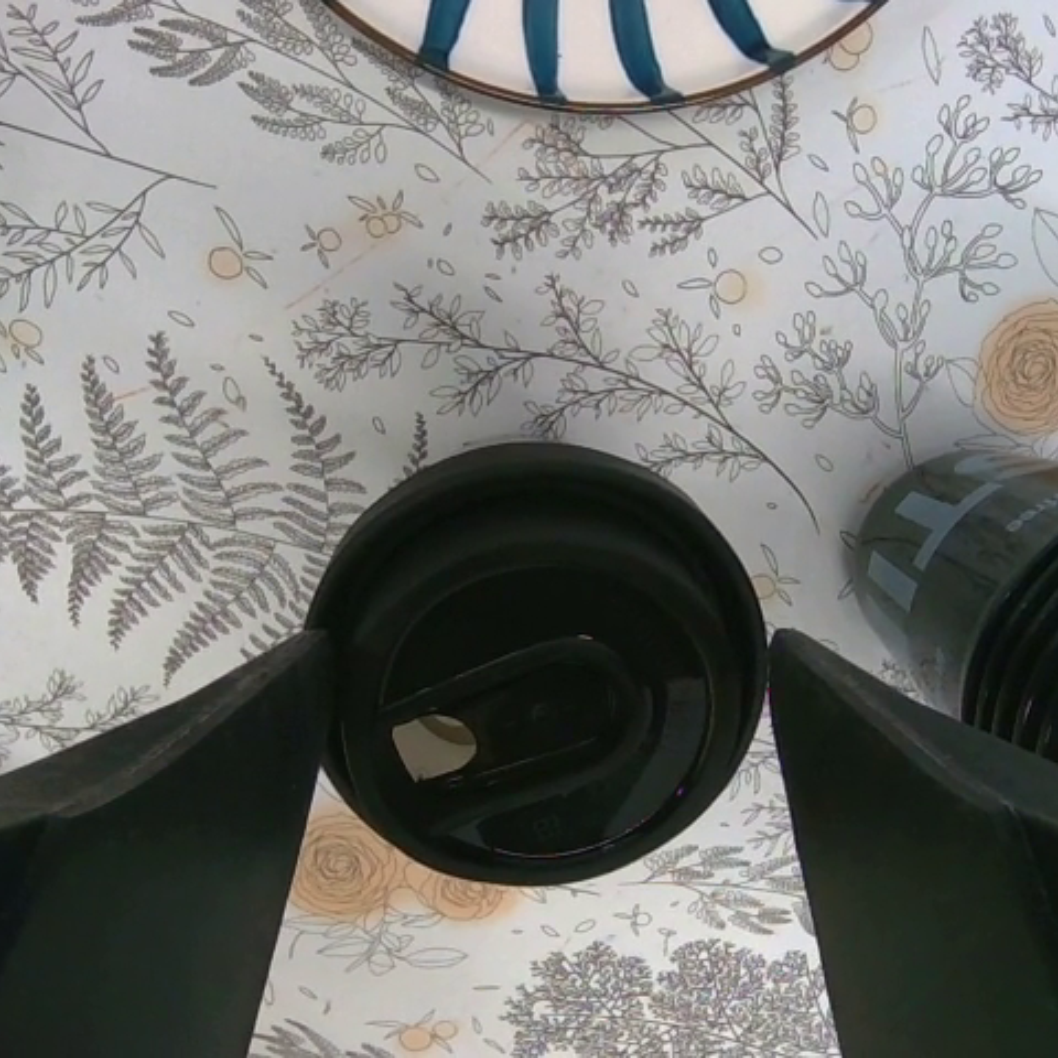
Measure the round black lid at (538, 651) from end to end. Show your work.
Physical size ≈ 8.6 cm
Endpoints: (510, 443), (569, 880)
Size in the image = √((569 - 510)² + (880 - 443)²) = 441 px
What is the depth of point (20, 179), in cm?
21.5
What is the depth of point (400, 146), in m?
0.220
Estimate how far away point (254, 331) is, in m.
0.231
